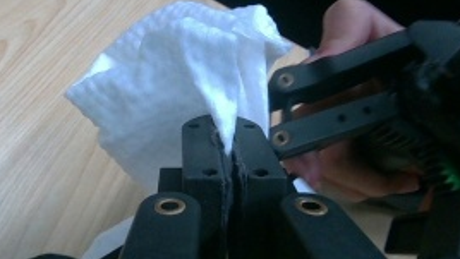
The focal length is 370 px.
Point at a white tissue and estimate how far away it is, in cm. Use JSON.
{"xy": [182, 69], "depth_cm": 10.7}
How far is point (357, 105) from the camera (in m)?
0.131
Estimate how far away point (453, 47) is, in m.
0.132
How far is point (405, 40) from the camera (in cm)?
13.5
